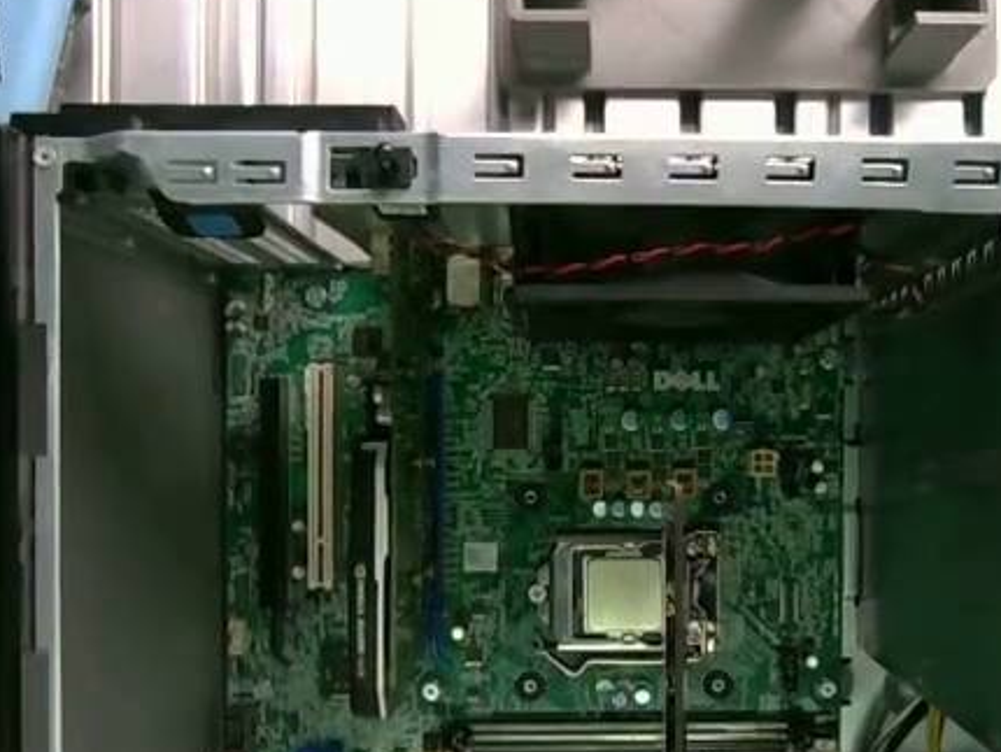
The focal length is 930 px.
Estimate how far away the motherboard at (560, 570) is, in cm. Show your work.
Actual size ≈ 24.3 cm
Endpoints: (226, 570), (841, 570)
Size in pixels = 841 - 226 = 615 px
Depth = focal length * actual size / size in pixels = 930 * 24.3 / 615 = 36.7 cm
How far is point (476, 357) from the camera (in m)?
0.364
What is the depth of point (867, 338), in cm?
36.4
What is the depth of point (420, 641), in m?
0.327
